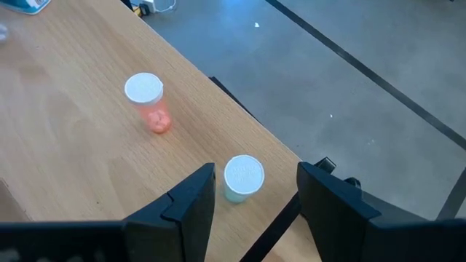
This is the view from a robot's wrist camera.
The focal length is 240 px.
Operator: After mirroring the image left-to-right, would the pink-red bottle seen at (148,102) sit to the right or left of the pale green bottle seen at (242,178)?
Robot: right
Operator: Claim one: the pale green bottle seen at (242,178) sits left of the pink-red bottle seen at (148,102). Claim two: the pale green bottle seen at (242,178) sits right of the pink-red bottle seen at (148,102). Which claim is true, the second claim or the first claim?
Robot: the second claim
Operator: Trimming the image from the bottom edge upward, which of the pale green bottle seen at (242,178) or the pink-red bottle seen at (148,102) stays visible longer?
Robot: the pink-red bottle
